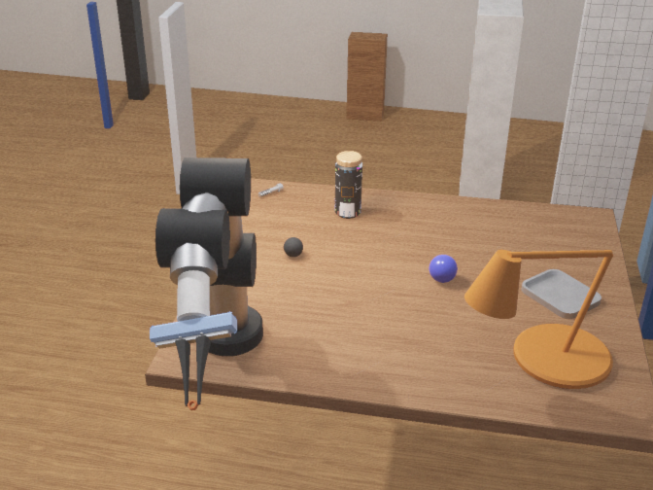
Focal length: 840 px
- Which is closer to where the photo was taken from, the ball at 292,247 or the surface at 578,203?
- The ball at 292,247, it seems.
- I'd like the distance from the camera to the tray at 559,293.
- About 1.69 m from the camera.
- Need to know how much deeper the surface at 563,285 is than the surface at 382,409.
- 0.29 m farther.
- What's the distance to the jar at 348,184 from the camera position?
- 1.88 m, roughly.
